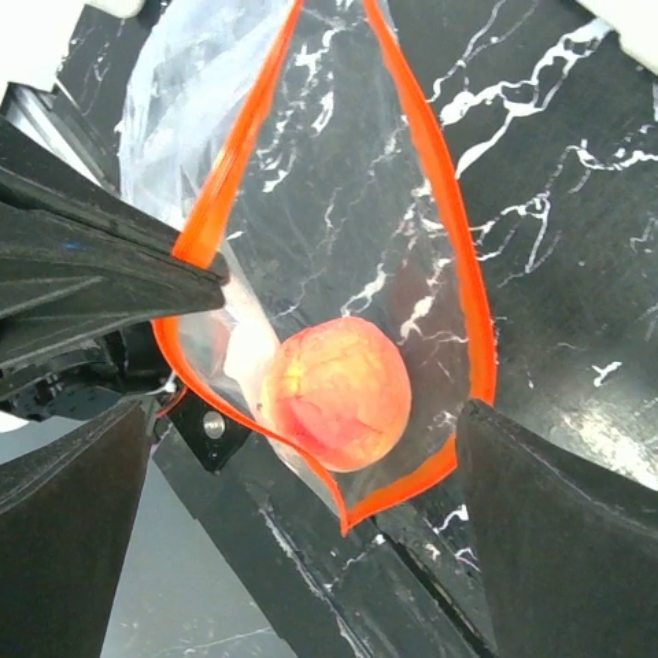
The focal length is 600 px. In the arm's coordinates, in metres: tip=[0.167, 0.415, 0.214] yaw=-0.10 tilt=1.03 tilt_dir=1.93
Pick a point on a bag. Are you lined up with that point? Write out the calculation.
Bag: at (284, 154)
Going straight down, the gripper lands at: (525, 370)
Error right in the image ~ -0.153 m
Error up in the image ~ 0.138 m
Image right, in the arm's axes = (cos(yaw), sin(yaw)) = (cos(-0.10), sin(-0.10)) = (0.995, -0.100)
Image up, in the arm's axes = (-sin(yaw), cos(yaw)) = (0.100, 0.995)
Move = error right * image right + error up * image up = -0.153 * (0.995, -0.100) + 0.138 * (0.100, 0.995) = (-0.138, 0.153) m
Target = tip + move = (0.167, 0.415) + (-0.138, 0.153) = (0.029, 0.568) m
Distance to move = sqrt((-0.138)**2 + 0.153**2) = 0.206 m
Lined up (within 0.02 m)? 0.206 >= 0.02, so no
